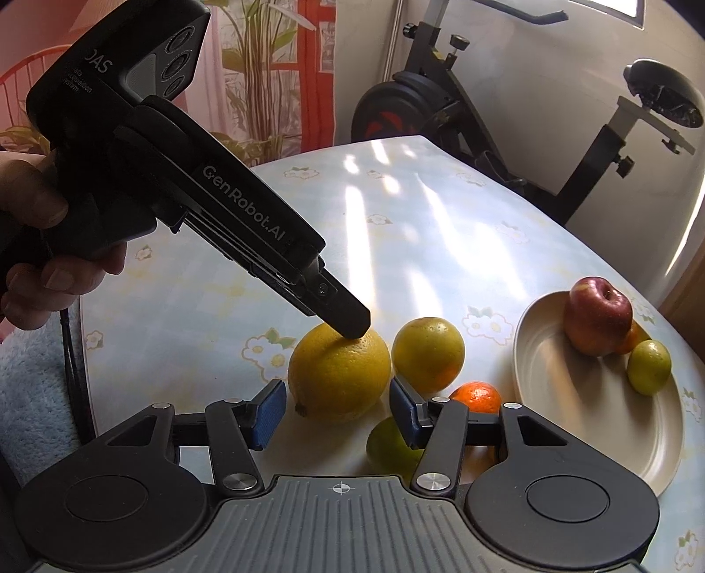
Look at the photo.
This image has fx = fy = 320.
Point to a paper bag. no paper bag in view
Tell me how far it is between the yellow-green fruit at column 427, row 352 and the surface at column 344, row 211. approx. 23.0 cm
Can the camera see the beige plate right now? yes
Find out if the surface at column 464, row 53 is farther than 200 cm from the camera no
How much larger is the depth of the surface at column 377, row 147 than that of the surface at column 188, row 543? approx. 45.1 cm
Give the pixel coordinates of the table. column 397, row 232
